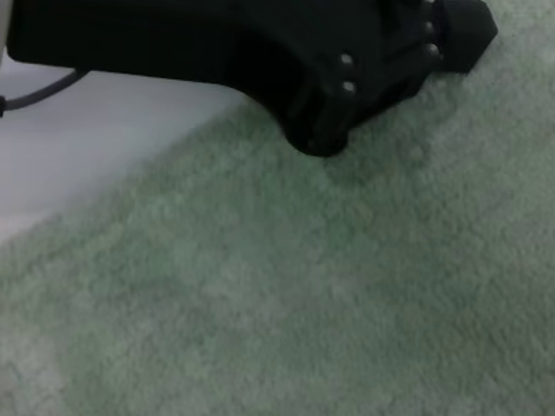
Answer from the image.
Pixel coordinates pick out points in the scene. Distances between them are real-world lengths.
The vector from the spot at pixel (x=500, y=63) to the spot at pixel (x=554, y=138) has a length of 32 millimeters.
Along the camera's viewing axis, the spot at pixel (x=510, y=396) is 222 millimeters out.
The spot at pixel (x=87, y=166) is at a depth of 272 millimeters.
Seen from the camera, the spot at pixel (x=442, y=256) lies at a depth of 244 millimeters.
